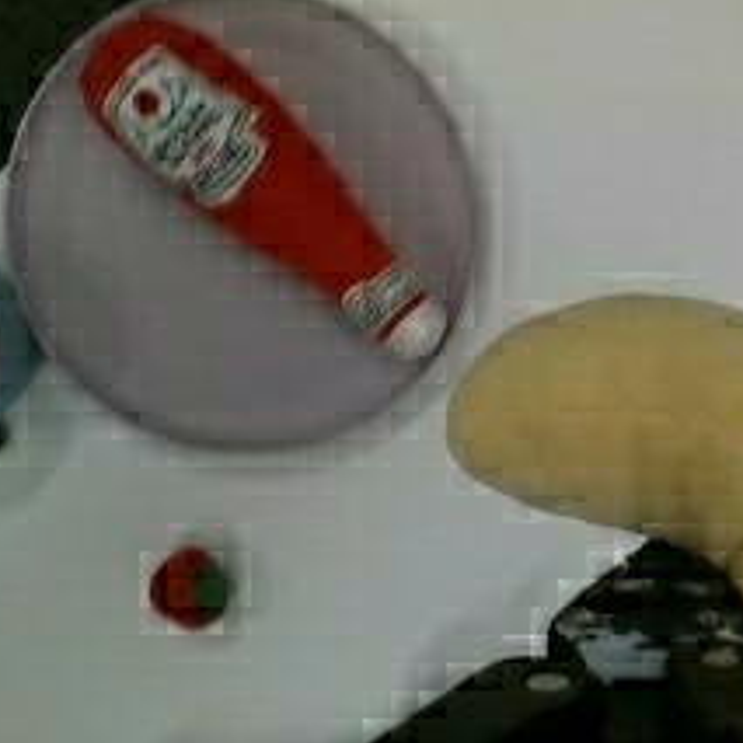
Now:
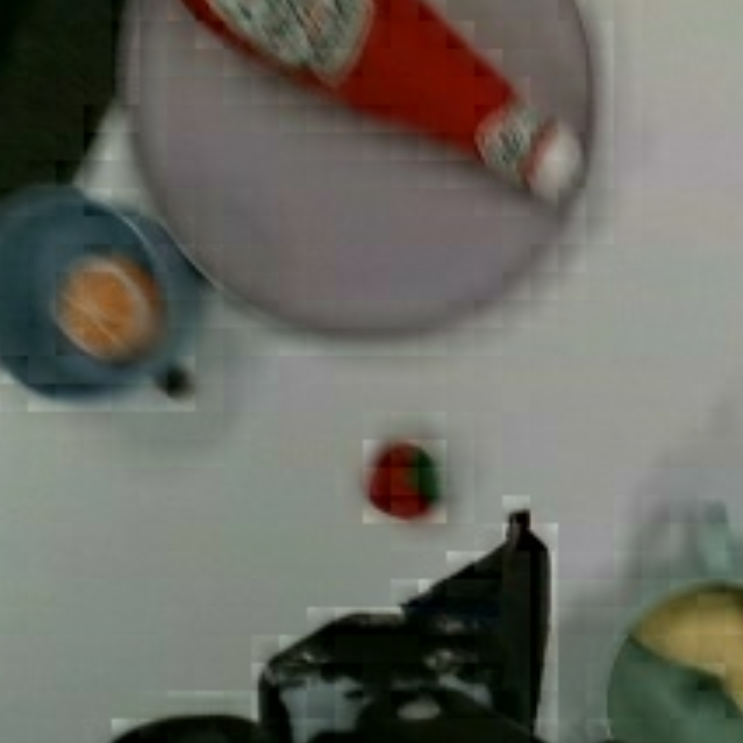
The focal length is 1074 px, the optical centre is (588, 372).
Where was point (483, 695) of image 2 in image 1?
on the gripper
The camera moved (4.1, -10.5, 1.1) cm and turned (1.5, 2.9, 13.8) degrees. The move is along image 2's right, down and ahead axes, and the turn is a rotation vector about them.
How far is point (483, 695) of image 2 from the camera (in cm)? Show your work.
Match in image 1: it moves with the camera, so can't triangulate
Depth by eye ~ 10.8 cm
